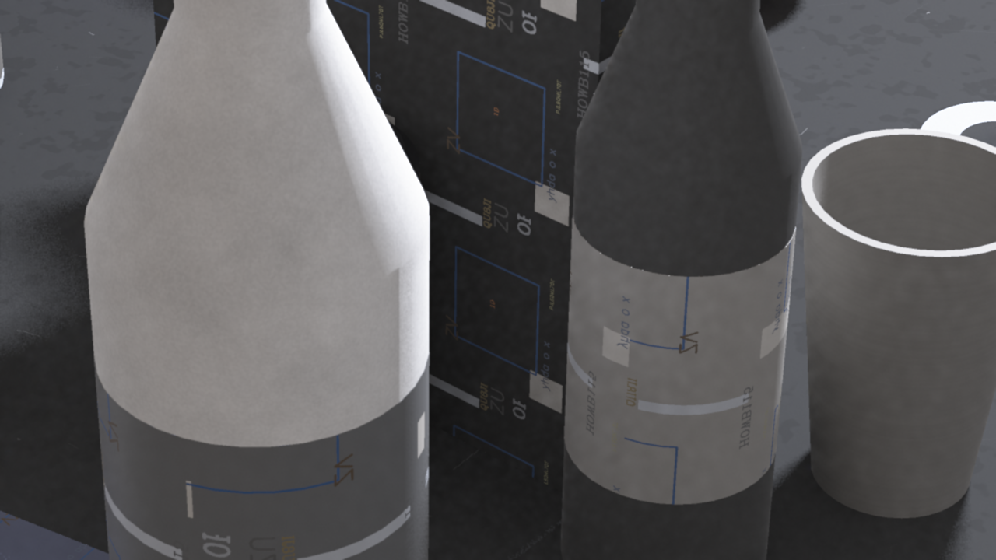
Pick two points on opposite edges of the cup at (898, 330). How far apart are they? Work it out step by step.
True size ≈ 11.5 cm
Edge pixels: (898, 129), (898, 517)
Apparent size = 517 - 129 = 388 px
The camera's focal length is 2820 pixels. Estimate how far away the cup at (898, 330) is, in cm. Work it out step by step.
Distance = focal length · true size / apparent size = 2820 · 11.5 / 388 = 83.6 cm
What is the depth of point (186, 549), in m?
0.633
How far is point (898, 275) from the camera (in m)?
0.780
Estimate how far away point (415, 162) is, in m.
0.796
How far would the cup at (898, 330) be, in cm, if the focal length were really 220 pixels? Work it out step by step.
Distance = focal length · true size / apparent size = 220 · 11.5 / 388 = 6.5 cm
